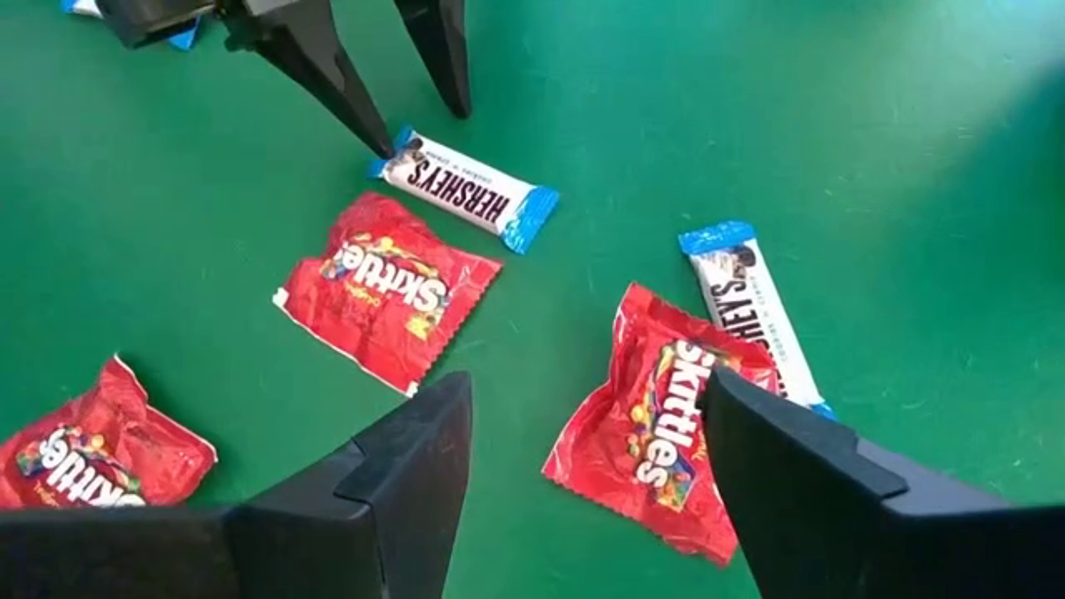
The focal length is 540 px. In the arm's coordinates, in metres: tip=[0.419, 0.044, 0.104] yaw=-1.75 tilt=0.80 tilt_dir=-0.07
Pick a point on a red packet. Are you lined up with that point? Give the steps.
Red packet: at (626, 458)
Where the gripper would land, going straight down: (598, 461)
Error right in the picture ≈ 0.010 m
Error up in the picture ≈ 0.001 m
Picture right, in the arm's axes = (cos(yaw), sin(yaw)) = (cos(-1.75), sin(-1.75)) = (-0.178, -0.984)
Picture up, in the arm's axes = (-sin(yaw), cos(yaw)) = (0.984, -0.178)
Move = error right × picture right + error up × picture up = 0.010 × (-0.178, -0.984) + 0.001 × (0.984, -0.178) = (-0.001, -0.010) m
Goal = tip + move = (0.419, 0.044) + (-0.001, -0.010) = (0.418, 0.034) m
Distance to move = √((-0.001)² + (-0.010)²) = 0.010 m
Lined up (within 0.02 m)? 0.010 < 0.02, so yes
